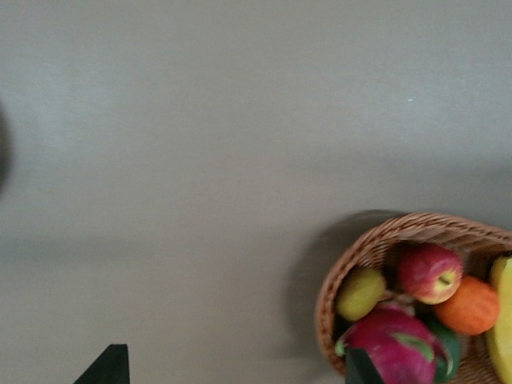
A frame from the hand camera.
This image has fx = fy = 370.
Operator: quick one: does the banana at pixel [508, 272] move right or left to get to the yellow-green fruit at pixel [363, 289]?
Robot: left
Operator: gripper needs to line up with the apple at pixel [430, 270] — move left or right?
Robot: right
